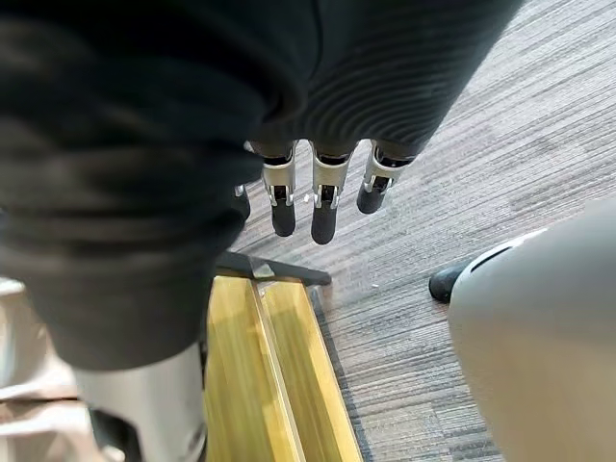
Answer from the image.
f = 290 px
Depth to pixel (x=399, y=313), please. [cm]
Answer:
54.4 centimeters
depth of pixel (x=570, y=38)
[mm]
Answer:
479 millimeters
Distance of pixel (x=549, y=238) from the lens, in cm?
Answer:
13.1 centimeters
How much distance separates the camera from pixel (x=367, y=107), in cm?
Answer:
7.2 centimeters
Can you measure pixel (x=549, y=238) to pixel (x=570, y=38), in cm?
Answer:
60.2 centimeters
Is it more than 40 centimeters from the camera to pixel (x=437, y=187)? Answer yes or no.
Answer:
Yes
